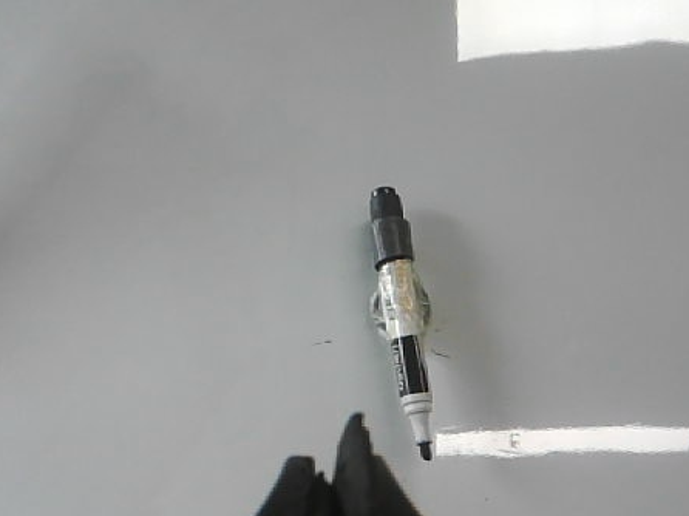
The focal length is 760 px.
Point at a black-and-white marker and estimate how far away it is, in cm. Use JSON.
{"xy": [400, 322], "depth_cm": 34.5}
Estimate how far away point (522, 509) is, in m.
0.365
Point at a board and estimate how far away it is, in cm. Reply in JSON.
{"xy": [91, 232], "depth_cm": 40.7}
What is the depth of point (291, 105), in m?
0.411
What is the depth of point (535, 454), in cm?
36.9
